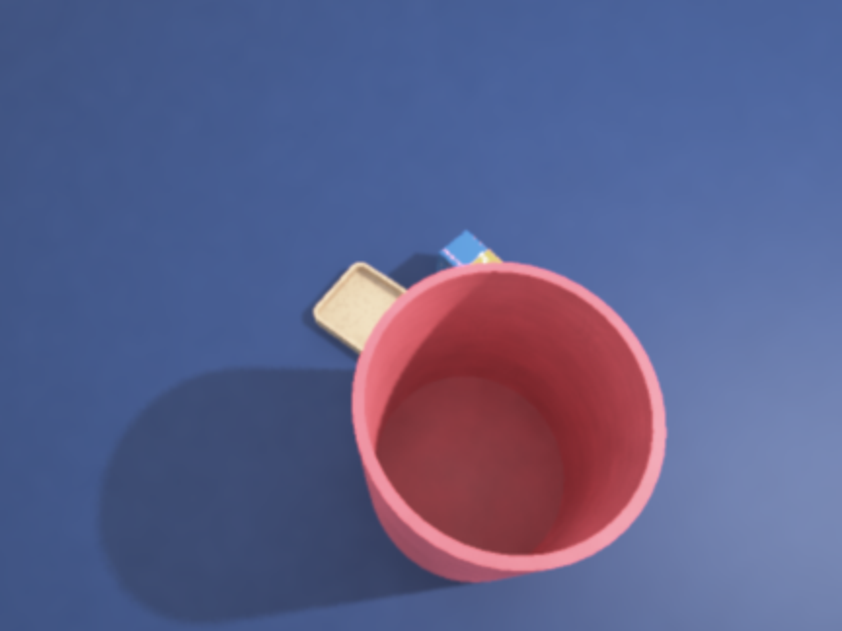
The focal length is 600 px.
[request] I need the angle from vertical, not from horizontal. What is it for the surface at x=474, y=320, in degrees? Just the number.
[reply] 0
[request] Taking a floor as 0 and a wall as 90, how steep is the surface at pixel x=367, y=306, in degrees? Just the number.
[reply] 0
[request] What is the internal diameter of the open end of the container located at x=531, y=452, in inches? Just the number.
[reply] 5
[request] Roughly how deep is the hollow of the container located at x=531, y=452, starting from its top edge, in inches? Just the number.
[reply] 6
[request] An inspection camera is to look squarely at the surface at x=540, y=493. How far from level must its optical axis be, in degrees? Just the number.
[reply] 90
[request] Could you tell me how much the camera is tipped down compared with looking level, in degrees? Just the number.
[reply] 65
